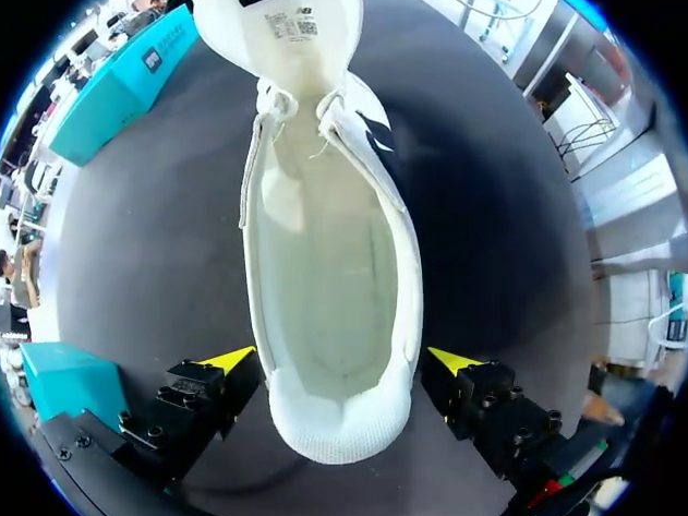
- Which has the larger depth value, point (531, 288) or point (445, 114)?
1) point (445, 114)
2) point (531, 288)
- 1)
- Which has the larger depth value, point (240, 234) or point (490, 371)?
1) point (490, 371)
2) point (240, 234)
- 2)
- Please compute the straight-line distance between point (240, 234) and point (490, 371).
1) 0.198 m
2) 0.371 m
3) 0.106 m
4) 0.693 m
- 1)
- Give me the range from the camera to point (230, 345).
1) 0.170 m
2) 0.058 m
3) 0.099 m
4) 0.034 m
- 1)
